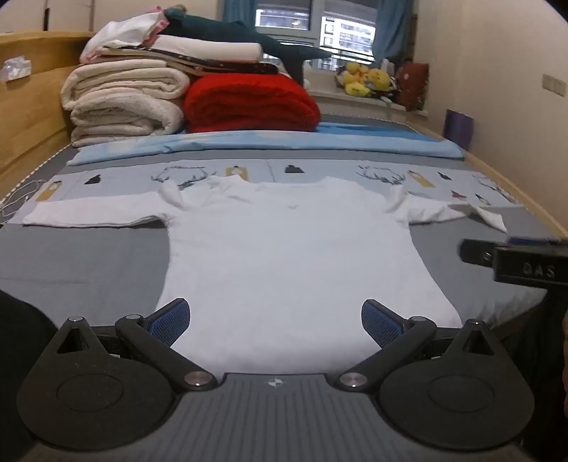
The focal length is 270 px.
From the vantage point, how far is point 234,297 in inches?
14.43

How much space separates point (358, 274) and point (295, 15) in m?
2.50

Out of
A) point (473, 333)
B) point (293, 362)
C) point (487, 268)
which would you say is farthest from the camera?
point (487, 268)

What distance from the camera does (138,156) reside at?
0.82m

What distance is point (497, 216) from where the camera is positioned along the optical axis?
618 millimetres

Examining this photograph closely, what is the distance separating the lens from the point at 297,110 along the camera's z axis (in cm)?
101.5

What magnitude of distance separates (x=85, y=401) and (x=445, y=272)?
537mm

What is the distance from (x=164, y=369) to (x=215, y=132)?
101.5 centimetres

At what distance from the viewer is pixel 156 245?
1.476ft

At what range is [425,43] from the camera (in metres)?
1.30

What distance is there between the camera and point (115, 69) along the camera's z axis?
0.80 meters

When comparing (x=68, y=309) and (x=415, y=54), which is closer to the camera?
(x=68, y=309)

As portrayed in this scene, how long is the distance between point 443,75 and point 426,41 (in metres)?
0.30

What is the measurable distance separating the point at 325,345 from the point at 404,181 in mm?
664

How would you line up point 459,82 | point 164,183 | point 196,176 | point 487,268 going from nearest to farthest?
point 487,268 → point 164,183 → point 196,176 → point 459,82

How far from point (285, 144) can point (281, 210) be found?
46.1 centimetres

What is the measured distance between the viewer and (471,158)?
1.06 m

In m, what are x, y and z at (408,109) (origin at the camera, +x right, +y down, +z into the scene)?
(0.925, -0.904, 1.542)

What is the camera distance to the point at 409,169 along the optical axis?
0.87m

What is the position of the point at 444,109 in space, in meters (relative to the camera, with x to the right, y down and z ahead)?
(1.181, -0.901, 1.430)

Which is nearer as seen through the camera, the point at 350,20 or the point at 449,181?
the point at 449,181

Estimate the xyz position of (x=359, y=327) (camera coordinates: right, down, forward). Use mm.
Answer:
(112, 122, 334)

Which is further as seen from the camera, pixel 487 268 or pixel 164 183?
pixel 164 183
